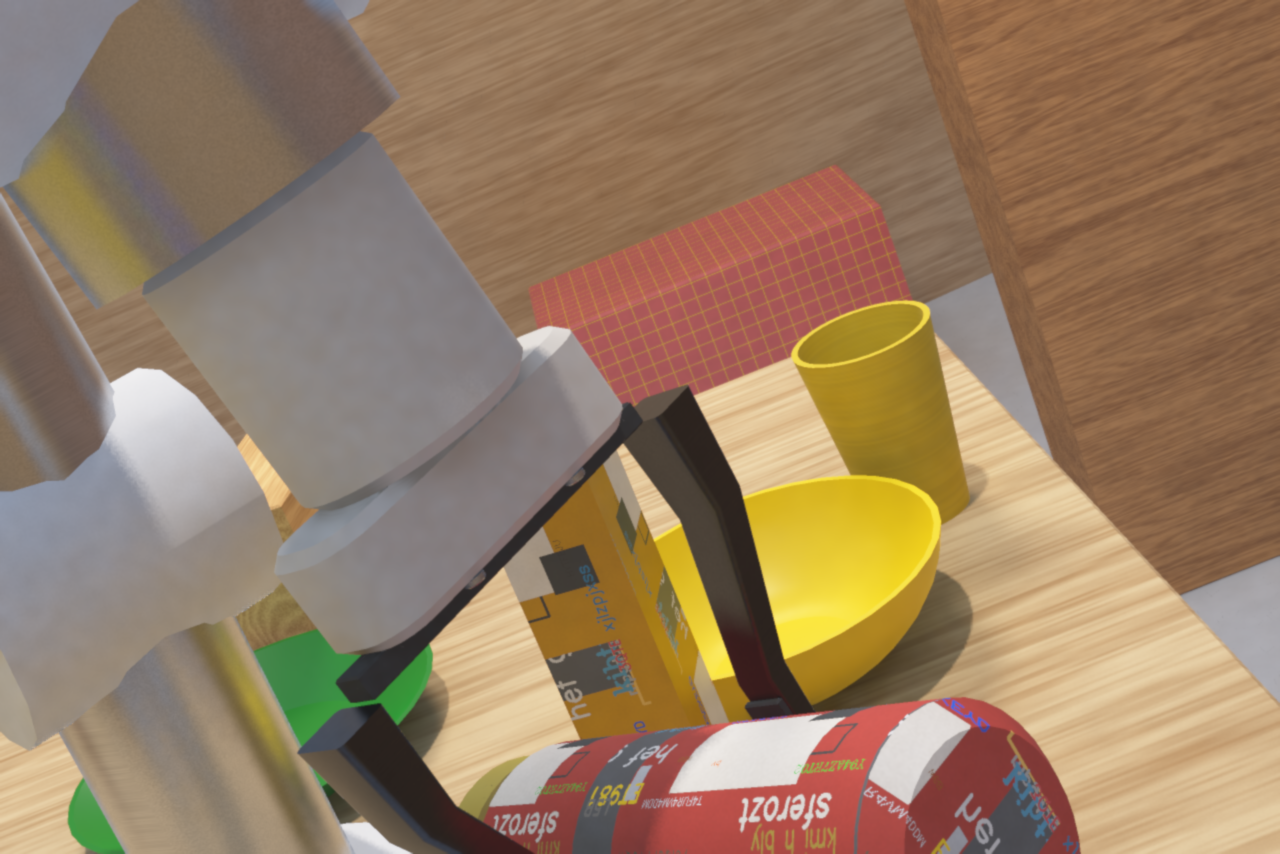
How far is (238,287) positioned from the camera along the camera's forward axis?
14.01 inches

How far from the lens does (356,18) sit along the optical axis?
11.378ft

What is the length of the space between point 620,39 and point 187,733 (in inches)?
119.92

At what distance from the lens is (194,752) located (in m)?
0.666

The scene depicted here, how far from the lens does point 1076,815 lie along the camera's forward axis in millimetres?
666

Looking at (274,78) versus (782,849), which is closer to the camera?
(274,78)

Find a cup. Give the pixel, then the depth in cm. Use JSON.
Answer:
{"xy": [887, 399], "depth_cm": 87.0}

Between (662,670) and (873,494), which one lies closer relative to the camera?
(662,670)

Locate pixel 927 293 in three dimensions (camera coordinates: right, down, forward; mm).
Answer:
(575, -267, 3881)

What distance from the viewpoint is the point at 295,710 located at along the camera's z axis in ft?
3.174

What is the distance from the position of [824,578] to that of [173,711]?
1.055ft

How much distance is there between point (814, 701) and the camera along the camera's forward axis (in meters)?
0.773

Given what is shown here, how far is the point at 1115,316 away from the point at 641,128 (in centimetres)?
144.0

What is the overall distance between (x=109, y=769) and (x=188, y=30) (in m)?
0.392

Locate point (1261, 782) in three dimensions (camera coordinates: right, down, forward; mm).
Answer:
(207, 118, 645)

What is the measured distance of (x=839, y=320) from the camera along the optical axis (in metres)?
0.919

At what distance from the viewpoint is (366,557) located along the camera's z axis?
363 mm

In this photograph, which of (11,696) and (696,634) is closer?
(11,696)
